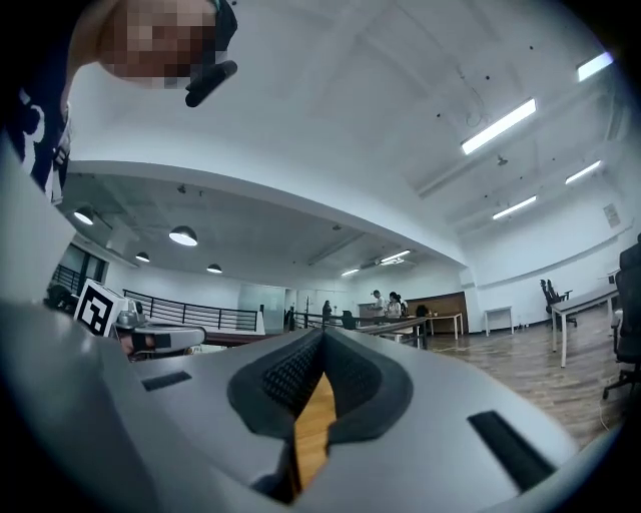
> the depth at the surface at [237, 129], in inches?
51.7 in
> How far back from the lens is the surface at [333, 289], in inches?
303.0 in
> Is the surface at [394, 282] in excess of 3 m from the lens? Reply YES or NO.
YES
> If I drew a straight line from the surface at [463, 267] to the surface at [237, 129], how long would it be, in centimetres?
615.7 cm
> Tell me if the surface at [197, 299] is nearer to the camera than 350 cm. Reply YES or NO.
NO
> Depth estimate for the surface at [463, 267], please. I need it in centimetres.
373.8 cm
